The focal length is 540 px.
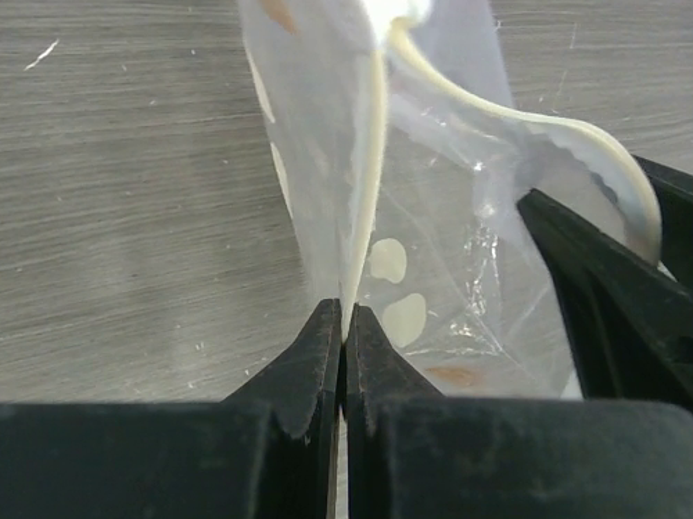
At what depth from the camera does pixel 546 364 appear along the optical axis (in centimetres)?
44.6

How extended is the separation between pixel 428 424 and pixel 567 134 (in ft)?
0.530

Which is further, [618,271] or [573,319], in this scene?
[573,319]

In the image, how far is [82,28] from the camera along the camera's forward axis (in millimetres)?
305

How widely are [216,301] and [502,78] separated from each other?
0.297 meters

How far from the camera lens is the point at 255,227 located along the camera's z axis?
344mm

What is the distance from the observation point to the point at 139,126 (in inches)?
12.44

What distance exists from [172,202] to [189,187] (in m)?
0.014

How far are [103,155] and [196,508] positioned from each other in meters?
0.313

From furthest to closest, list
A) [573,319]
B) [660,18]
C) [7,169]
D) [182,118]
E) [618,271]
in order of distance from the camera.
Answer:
1. [660,18]
2. [182,118]
3. [7,169]
4. [573,319]
5. [618,271]

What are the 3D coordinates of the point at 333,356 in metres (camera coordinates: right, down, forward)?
(-0.003, 0.019, 0.104)

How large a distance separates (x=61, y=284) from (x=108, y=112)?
101mm

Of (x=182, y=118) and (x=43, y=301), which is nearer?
(x=43, y=301)

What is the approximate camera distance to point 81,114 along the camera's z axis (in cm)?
30.2

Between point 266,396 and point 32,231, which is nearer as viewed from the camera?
point 266,396

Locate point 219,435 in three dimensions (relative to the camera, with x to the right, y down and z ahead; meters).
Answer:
(-0.008, 0.011, 0.033)

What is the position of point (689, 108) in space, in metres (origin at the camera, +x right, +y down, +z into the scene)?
(0.365, -0.161, 0.568)

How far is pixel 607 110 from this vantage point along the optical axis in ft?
1.663

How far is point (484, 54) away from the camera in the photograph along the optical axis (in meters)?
0.442

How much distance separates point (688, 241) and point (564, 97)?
1.162 ft

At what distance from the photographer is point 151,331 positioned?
0.312 meters

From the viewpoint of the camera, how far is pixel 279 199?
13.89 inches

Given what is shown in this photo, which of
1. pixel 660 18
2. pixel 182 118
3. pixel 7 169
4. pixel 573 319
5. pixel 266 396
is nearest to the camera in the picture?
pixel 266 396
